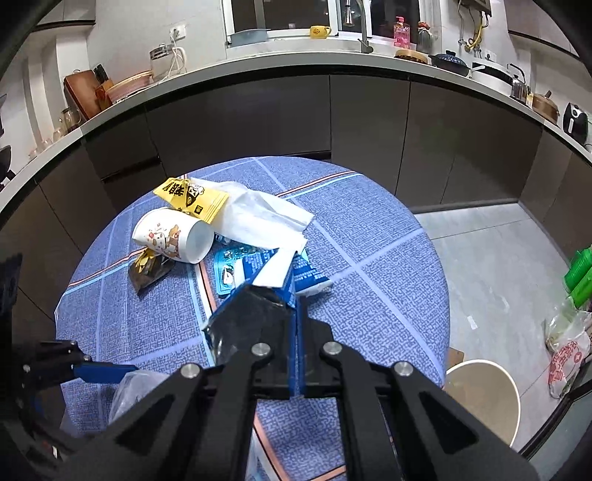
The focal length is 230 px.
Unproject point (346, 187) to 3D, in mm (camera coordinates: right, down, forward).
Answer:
(77, -91, 338)

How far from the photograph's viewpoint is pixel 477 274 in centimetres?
83.5

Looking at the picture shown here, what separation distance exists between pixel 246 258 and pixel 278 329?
0.490 ft

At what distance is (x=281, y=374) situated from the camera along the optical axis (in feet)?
0.23

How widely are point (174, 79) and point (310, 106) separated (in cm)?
50.6

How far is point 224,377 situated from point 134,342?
0.20 meters

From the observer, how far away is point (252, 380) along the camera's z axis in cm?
6.5

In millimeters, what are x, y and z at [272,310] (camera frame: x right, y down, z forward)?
(-11, 30, 104)

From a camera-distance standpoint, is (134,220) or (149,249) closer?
(149,249)

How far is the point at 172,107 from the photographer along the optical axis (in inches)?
24.22

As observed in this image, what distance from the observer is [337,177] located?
36.1 cm

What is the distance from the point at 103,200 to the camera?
750mm

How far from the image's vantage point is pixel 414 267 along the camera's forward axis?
0.22 metres

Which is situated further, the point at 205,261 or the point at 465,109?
the point at 465,109

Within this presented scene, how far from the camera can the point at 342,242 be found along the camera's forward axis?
10.25 inches

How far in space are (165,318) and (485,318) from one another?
107.8 cm

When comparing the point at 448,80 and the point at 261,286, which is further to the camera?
the point at 448,80
